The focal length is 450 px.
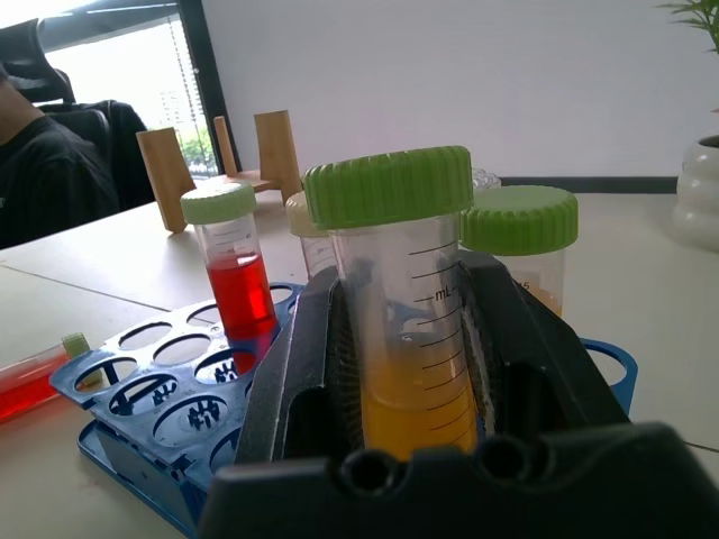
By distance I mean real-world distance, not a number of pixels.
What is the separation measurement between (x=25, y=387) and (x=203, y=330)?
0.134 meters

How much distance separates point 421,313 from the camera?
0.295ft

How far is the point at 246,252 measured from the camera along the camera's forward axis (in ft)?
0.716

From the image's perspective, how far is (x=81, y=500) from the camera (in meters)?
0.202

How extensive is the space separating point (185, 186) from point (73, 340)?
0.397 meters

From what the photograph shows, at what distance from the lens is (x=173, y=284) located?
458 mm

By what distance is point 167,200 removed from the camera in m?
0.613

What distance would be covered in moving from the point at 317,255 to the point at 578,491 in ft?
0.436

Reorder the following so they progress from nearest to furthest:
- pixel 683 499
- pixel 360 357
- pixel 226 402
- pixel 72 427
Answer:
pixel 683 499 → pixel 360 357 → pixel 226 402 → pixel 72 427

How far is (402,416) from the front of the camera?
0.315ft

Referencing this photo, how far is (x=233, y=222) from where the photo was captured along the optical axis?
0.687 ft

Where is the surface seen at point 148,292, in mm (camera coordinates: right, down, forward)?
(-207, 23, 445)

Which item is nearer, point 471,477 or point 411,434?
point 471,477

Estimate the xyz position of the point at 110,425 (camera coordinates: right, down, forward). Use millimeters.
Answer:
(-95, 61, 171)

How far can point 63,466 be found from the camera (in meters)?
0.224

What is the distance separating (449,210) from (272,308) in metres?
0.178

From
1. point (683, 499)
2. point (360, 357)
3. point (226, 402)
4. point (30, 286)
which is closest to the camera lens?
point (683, 499)

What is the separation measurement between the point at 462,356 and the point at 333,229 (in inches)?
1.59

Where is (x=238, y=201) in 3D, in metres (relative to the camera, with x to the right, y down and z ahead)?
(-0.054, -0.032, 0.207)

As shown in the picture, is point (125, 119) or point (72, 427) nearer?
point (72, 427)

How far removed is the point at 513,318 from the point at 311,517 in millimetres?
43

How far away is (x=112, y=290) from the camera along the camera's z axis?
0.462 meters
